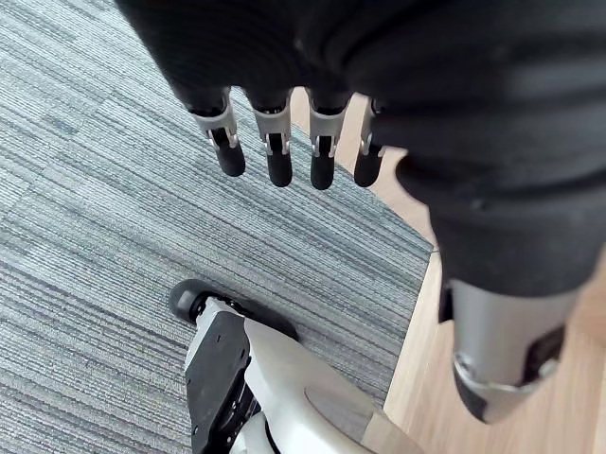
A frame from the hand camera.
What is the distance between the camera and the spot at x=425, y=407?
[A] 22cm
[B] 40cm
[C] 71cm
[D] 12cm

B

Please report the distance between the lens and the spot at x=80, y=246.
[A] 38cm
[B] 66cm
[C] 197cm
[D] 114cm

A

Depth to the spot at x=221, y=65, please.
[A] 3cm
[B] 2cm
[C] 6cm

C

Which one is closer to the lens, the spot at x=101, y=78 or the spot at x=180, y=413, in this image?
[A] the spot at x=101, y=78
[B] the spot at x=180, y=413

B

